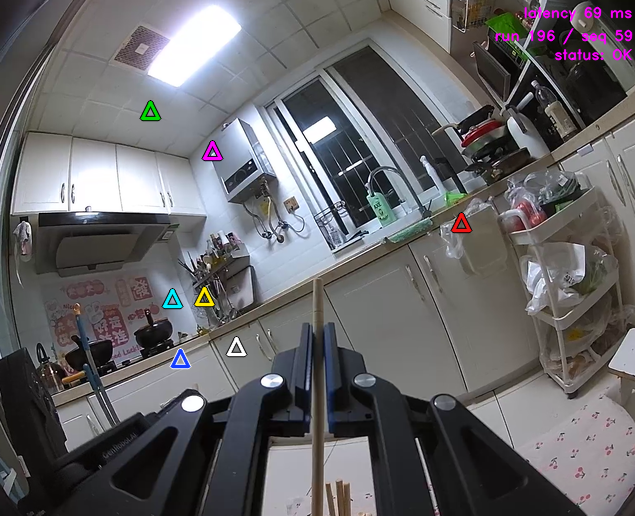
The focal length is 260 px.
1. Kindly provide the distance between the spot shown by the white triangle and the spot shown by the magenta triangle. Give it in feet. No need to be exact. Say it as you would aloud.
Five feet.
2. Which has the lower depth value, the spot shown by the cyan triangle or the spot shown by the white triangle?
The spot shown by the white triangle.
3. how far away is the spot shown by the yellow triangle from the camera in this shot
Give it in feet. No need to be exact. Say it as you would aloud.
Six feet.
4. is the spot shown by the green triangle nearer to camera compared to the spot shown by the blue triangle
No.
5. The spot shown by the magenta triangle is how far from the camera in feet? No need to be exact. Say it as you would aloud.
Five feet.
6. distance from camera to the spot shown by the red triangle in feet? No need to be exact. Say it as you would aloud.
Two feet.
